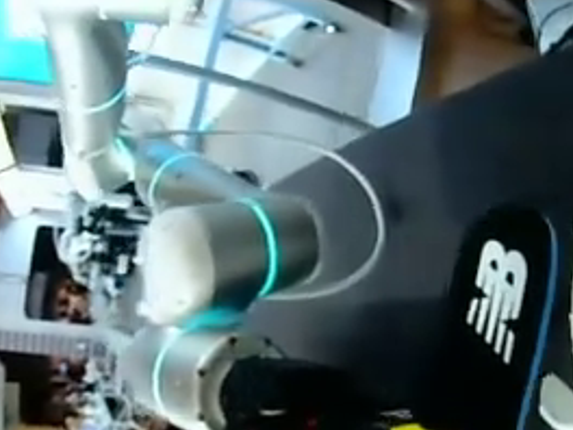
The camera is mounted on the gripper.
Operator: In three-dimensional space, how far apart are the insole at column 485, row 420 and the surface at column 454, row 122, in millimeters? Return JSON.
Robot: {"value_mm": 500}
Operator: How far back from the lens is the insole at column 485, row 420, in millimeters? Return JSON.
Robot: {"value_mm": 181}
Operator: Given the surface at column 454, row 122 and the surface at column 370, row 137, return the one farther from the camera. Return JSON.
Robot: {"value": "surface at column 370, row 137"}
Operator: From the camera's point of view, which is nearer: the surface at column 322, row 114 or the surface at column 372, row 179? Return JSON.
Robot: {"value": "surface at column 372, row 179"}
